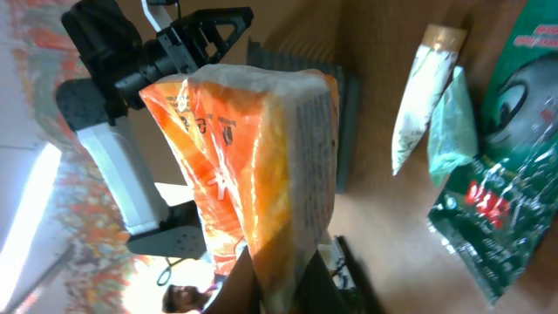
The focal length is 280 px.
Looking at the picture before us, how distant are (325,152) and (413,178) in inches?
16.98

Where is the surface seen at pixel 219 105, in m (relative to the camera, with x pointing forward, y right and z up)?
(0.075, -0.015, 0.013)

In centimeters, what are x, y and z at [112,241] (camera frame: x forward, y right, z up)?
(251.6, -147.3, -76.3)

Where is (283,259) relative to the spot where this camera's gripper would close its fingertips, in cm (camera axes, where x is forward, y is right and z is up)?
(-2.5, 0.2, 0.9)

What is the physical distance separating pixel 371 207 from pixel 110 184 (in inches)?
19.12

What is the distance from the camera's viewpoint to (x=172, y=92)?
9.8 centimetres

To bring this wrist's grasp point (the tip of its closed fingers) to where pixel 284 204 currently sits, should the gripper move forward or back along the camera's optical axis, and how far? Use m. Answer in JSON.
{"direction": "back", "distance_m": 0.028}

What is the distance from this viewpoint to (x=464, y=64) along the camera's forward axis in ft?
1.187

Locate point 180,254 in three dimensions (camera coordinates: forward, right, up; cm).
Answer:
(45.6, -15.5, -15.9)

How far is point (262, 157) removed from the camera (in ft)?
0.211

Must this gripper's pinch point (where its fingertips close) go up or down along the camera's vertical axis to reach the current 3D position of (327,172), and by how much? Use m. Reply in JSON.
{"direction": "up", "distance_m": 0.030}

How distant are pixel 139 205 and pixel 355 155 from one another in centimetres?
49.3

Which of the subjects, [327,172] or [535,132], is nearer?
[327,172]

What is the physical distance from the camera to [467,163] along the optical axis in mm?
326

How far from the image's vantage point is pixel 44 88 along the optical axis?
2.194 metres

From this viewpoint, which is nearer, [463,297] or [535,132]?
[535,132]

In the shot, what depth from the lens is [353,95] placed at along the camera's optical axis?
0.712 m

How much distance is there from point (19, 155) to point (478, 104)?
9.990ft

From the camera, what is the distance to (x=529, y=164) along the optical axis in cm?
25.1

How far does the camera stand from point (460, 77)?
13.10 inches

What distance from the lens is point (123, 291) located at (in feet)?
8.641

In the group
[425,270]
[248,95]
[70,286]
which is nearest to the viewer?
[248,95]

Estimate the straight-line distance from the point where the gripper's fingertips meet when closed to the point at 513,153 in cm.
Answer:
28.6

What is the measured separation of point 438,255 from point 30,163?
2.956 metres

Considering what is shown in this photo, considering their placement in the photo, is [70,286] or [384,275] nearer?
[384,275]

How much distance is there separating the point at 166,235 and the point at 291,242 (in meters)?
0.426

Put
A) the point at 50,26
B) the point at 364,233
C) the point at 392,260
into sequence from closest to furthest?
1. the point at 392,260
2. the point at 364,233
3. the point at 50,26
